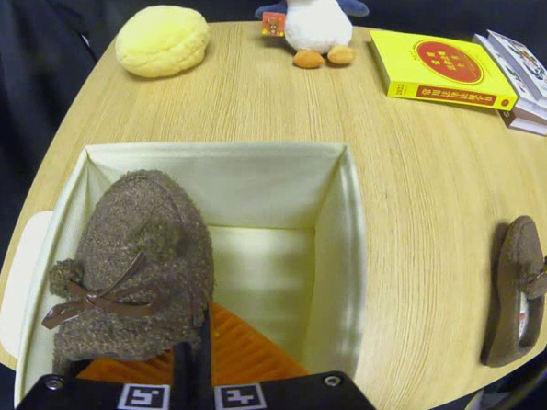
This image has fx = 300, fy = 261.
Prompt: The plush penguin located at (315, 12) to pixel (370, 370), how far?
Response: Roughly 57.6 cm.

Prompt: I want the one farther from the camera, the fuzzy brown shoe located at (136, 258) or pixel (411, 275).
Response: Pixel (411, 275) is farther.

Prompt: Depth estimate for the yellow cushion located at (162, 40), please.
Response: I'd estimate 38.4 cm.

